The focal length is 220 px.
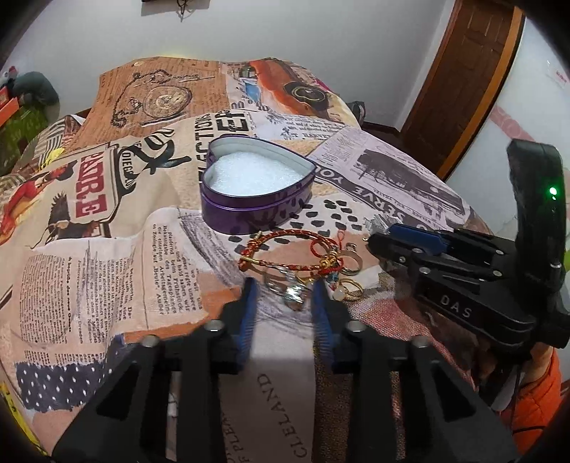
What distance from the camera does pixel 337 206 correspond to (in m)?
0.202

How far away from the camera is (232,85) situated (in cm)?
47.5

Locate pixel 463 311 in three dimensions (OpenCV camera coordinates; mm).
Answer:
(87, 40, 75)

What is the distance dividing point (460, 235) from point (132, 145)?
379mm

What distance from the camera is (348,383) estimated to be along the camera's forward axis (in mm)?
84

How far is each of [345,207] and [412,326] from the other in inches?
4.91

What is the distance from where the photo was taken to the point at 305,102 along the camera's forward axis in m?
0.590

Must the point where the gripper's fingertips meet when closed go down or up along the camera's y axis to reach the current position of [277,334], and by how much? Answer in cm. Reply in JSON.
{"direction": "down", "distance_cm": 2.0}

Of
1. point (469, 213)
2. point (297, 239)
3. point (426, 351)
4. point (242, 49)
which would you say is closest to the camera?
point (426, 351)

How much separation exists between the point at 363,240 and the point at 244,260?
103 mm

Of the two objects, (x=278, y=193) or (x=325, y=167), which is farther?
(x=325, y=167)

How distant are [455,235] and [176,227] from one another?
0.732 feet

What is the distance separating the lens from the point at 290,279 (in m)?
0.136

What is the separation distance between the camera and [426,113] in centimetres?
148.5

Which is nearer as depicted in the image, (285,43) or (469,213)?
(469,213)

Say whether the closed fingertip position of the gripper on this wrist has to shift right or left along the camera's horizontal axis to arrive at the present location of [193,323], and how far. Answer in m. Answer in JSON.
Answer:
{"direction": "left", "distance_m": 0.050}

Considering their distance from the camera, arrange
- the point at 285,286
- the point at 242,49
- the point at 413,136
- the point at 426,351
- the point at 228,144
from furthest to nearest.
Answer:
the point at 413,136
the point at 242,49
the point at 228,144
the point at 285,286
the point at 426,351

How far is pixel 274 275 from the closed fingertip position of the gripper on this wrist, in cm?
1.1

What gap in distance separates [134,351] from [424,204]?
0.291m

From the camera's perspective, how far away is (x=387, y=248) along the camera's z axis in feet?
0.502

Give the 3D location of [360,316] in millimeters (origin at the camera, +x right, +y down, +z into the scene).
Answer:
(45, 53, 121)

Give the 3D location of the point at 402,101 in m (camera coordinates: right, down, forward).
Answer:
(1.138, -1.258, 1.655)

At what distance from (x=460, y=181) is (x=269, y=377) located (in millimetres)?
1293

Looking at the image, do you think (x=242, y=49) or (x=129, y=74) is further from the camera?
(x=242, y=49)

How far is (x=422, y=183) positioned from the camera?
0.261 metres

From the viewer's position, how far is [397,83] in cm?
146.7

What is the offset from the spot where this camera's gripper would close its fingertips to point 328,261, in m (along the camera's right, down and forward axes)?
(0.029, -0.014, 0.013)
